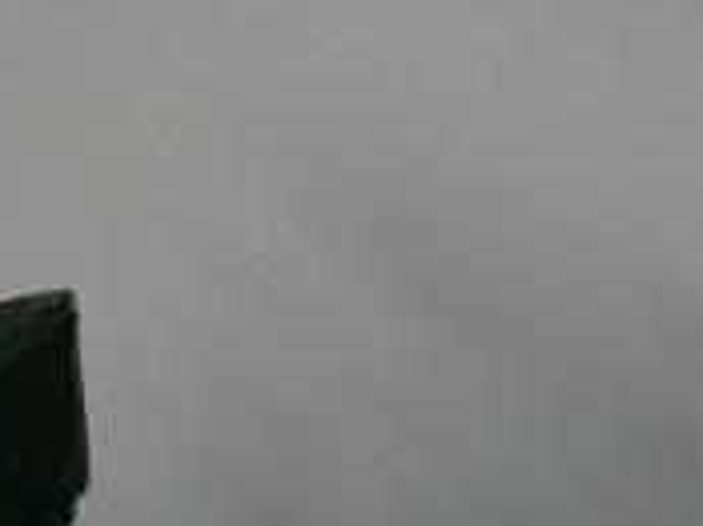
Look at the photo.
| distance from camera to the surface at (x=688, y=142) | 0.186 m. |
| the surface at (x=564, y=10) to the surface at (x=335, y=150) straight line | 0.072 m. |
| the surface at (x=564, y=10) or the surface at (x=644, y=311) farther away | The surface at (x=564, y=10). |
